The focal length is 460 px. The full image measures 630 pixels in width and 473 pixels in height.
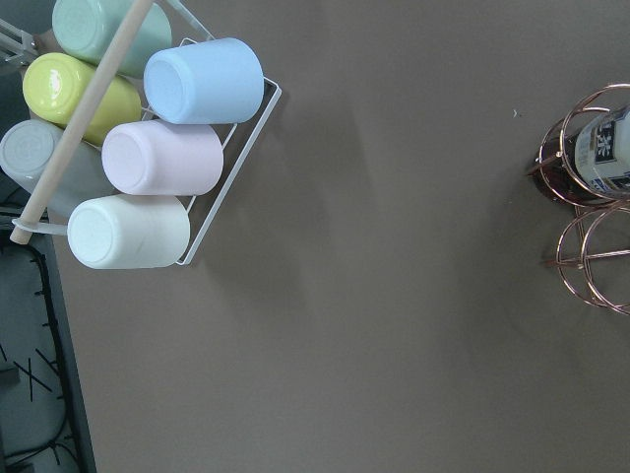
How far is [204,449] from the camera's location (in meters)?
0.503

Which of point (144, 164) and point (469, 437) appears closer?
point (144, 164)

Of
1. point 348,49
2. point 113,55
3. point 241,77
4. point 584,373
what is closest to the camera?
point 113,55

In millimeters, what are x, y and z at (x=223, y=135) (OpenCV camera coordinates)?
(-101, -114, 504)

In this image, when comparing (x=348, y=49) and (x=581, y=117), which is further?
(x=348, y=49)

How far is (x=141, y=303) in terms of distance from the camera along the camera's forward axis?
523mm

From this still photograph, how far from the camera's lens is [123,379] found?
0.524 meters

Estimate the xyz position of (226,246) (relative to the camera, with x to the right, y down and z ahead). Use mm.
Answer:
(-98, 9, 507)

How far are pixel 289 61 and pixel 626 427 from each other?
0.496m

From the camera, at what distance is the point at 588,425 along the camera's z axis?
0.434 m

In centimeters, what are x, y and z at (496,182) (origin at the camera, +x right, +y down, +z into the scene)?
(18.1, -5.6, 45.7)

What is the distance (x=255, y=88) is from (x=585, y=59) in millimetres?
322

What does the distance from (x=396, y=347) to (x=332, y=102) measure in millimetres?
266

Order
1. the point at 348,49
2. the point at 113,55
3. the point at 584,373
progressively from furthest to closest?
1. the point at 348,49
2. the point at 584,373
3. the point at 113,55

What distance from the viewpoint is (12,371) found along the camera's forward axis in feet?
4.420

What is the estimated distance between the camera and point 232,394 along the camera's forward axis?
50.0 cm

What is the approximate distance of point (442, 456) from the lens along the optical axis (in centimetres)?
45.7

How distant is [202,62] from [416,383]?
0.359m

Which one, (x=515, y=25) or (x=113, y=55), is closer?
(x=113, y=55)

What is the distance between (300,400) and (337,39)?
1.270ft

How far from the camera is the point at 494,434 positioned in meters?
0.449

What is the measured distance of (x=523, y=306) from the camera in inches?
17.67

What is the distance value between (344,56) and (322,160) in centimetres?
11.3
